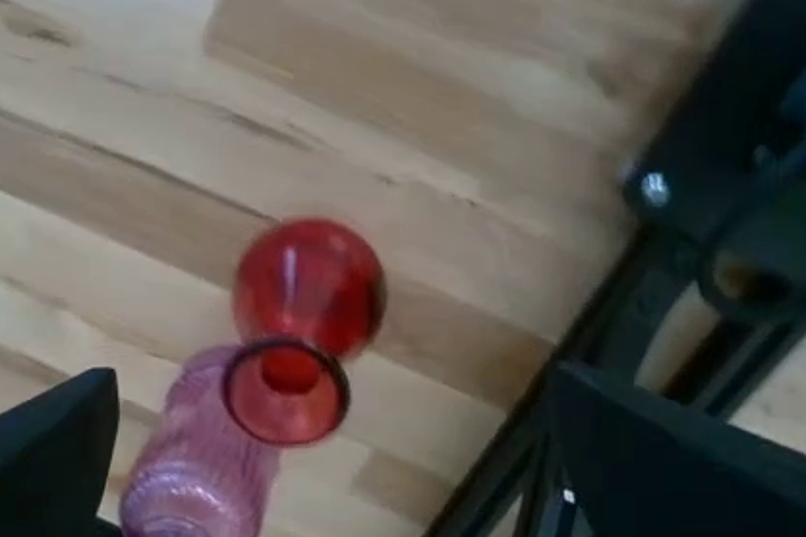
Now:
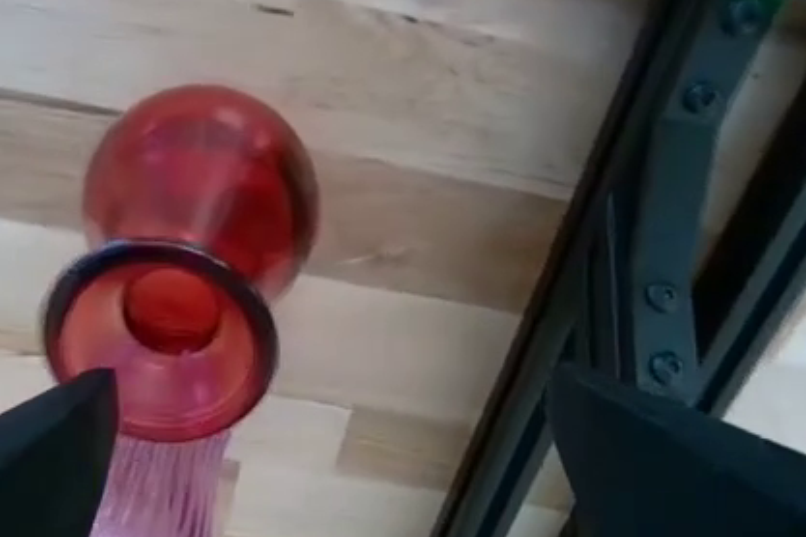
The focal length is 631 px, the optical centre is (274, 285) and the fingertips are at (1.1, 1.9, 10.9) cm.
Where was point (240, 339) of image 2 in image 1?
[328, 396]
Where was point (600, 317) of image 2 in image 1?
[553, 438]
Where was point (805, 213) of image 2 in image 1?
[713, 392]
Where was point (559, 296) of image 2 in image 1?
[536, 408]
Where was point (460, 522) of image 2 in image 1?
out of view
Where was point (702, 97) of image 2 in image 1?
[650, 307]
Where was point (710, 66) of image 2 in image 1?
[656, 288]
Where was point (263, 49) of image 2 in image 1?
[372, 201]
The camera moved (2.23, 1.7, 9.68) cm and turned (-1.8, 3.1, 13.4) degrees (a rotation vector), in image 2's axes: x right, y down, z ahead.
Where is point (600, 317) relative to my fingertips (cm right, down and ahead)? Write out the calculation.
Same point in image 1: (553, 438)
Lens distortion: small
Without the rotation = (553, 438) rotated by (1.8, -3.1, -13.4) degrees = (537, 351)
Disparity in x = 537 - 600 = -63 px
Pixels from centre = 537 - 274 = 263 px
Depth = (focal length · move right - pixels from centre · move ahead) / disparity = (631 · 2.23 - 263 · 9.68) / (-63) = (1407.13 - 2545.84) / (-63) = -1138.71 / (-63) = 18.1 cm
Right of the camera = (x - centre x) · depth / focal length = (600 - 274) · 18.1 / 631 = 9.4 cm
Down from the camera = (y - centre y) · depth / focal length = (317 - 285) · 18.1 / 631 = 0.9 cm
From the fingertips = (right, down, depth) - fingertips = (9.4, 0.9, 18.1) - (1.1, 1.9, 10.9) = (8.3, -1.0, 7.2) cm
Would closing now pinch that exact spot? no
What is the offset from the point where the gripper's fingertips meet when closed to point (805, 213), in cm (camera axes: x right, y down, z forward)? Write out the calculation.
Same point in image 1: (713, 392)
Lens distortion: small
Without the rotation = (713, 392) rotated by (1.8, -3.1, -13.4) degrees = (673, 272)
Disparity in x = 673 - 805 = -132 px
Pixels from centre = 673 - 274 = 399 px
Depth = (focal length · move right - pixels from centre · move ahead) / disparity = (631 · 2.23 - 399 · 9.68) / (-132) = (1407.13 - 3862.32) / (-132) = -2455.19 / (-132) = 18.6 cm
Right of the camera ≈ 15.9 cm
Down from the camera ≈ -2.1 cm
From the fingertips = (right, down, depth) - fingertips = (15.9, -2.1, 18.6) - (1.1, 1.9, 10.9) = (14.8, -4.0, 7.7) cm
Would closing now pinch that exact spot? no
